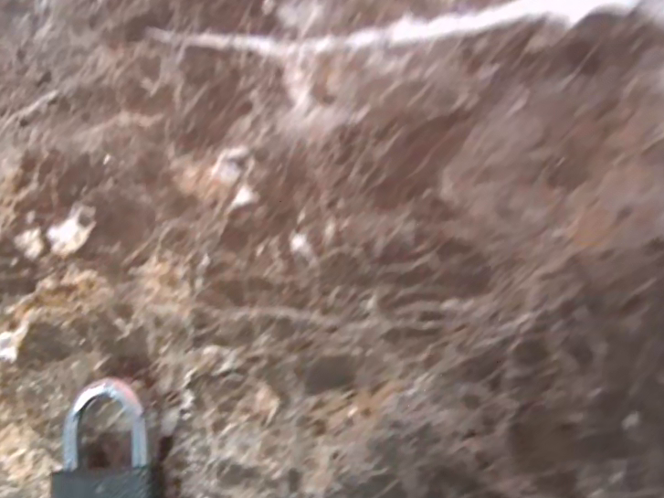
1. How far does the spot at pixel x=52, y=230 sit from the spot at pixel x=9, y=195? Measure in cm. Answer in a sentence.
I'd say 2.2 centimetres.
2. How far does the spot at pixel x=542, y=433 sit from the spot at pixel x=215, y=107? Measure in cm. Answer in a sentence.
I'd say 12.1 centimetres.
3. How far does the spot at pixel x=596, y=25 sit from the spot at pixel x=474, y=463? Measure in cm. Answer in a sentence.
I'd say 10.1 centimetres.
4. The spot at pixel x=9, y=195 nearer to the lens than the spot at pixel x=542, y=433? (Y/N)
N
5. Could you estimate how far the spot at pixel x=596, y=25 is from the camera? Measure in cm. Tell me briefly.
About 16.0 centimetres.
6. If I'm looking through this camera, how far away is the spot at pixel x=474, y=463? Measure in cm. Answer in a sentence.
That's 13.7 centimetres.
